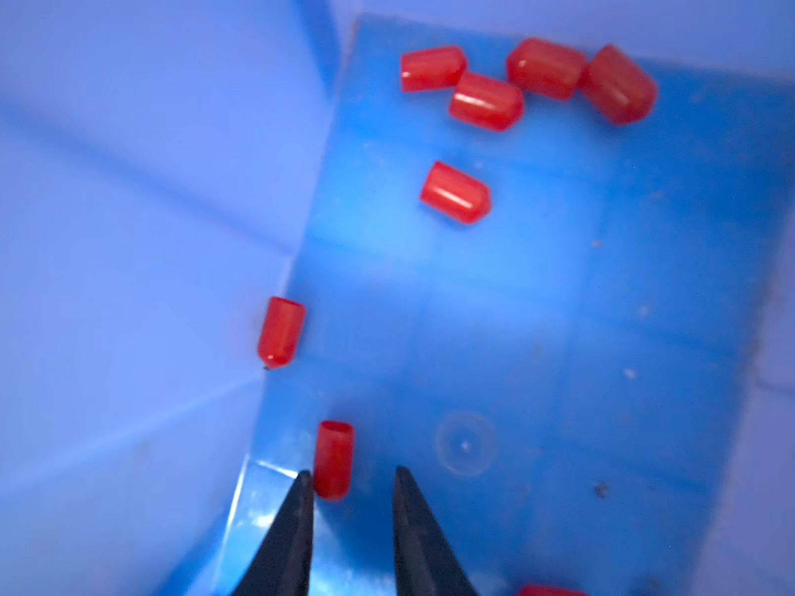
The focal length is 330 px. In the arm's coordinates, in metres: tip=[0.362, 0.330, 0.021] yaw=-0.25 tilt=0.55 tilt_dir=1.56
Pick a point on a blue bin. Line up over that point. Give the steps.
Blue bin: at (625, 271)
Going straight down, the gripper lands at: (361, 479)
Gap right in the image ≈ 0.073 m
Gap up in the image ≈ 0.058 m
Image right, in the arm's axes = (cos(yaw), sin(yaw)) = (cos(-0.25), sin(-0.25)) = (0.969, -0.247)
Image up, in the arm's axes = (-sin(yaw), cos(yaw)) = (0.247, 0.969)
Move = gap right · image right + gap up · image up = 0.073 · (0.969, -0.247) + 0.058 · (0.247, 0.969) = (0.085, 0.038) m
New position = tip + move = (0.362, 0.330) + (0.085, 0.038) = (0.447, 0.368) m
Length of the move = √(0.085² + 0.038²) = 0.093 m
Lined up to begin with (within 0.02 m)? 0.093 ≥ 0.02, so no
